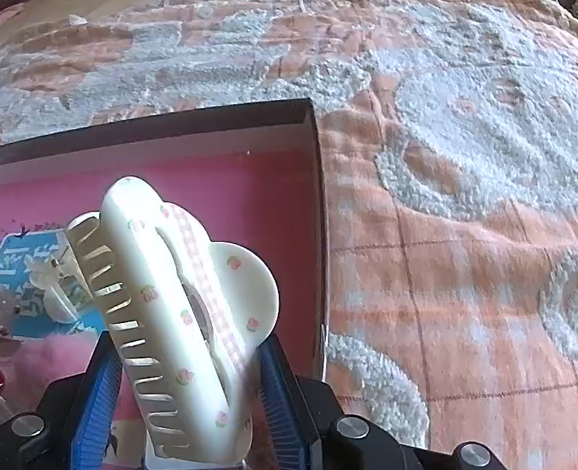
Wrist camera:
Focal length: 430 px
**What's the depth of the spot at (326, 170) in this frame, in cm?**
26.1 centimeters.

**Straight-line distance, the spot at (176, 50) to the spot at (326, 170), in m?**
Estimated: 0.269 meters.

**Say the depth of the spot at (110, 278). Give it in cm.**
Somewhere near 9.4 centimeters.

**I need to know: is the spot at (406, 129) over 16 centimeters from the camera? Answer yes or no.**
yes

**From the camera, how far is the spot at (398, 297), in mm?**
I'd estimate 195 millimeters.

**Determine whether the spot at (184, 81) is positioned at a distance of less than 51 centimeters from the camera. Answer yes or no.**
yes

